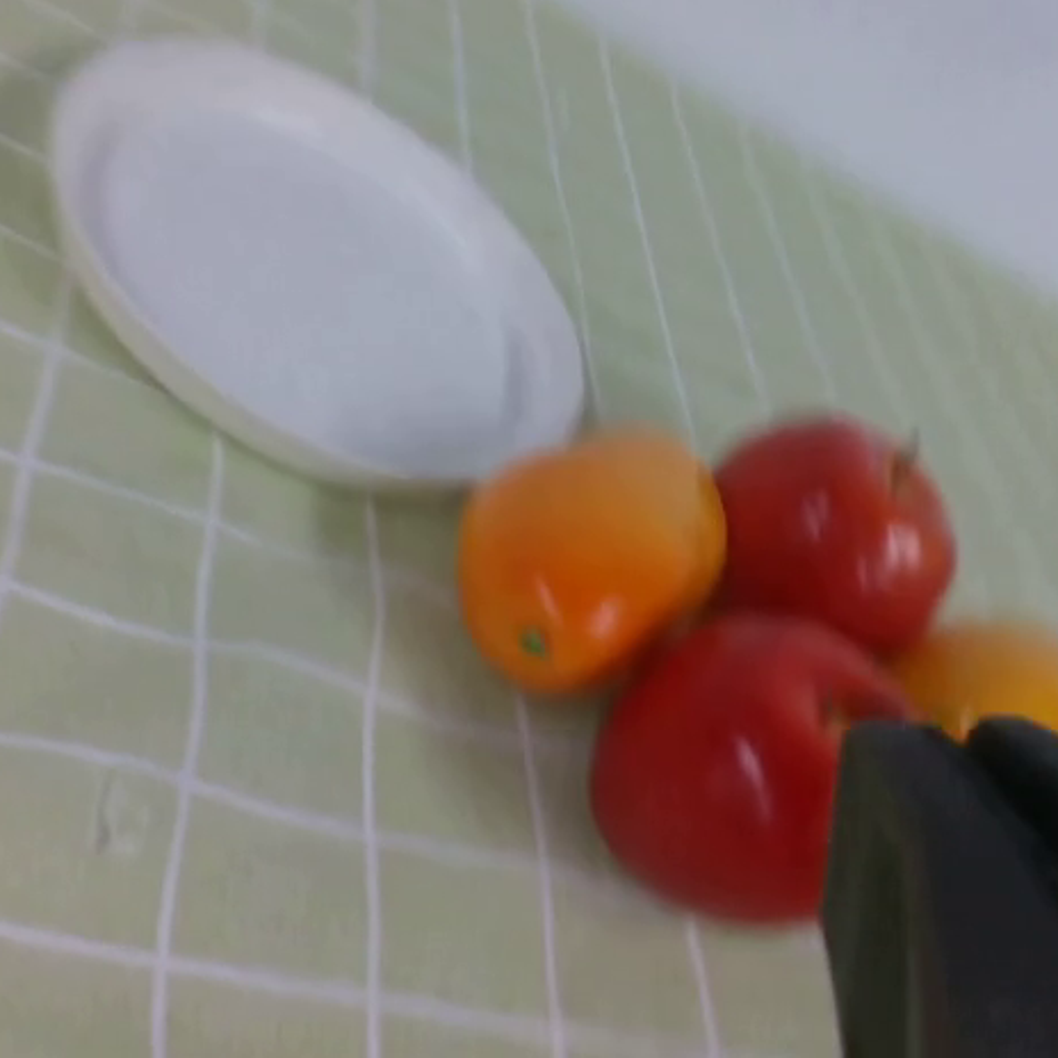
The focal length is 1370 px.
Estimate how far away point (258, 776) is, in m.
0.31
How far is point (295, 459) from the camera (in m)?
0.37
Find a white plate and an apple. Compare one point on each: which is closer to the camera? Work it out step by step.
White plate: at (306, 272), depth ≈ 42.9 cm
Apple: at (717, 751), depth ≈ 31.4 cm
Compare the depths: 31.4 < 42.9
Closer: apple
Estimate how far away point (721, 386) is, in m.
0.55
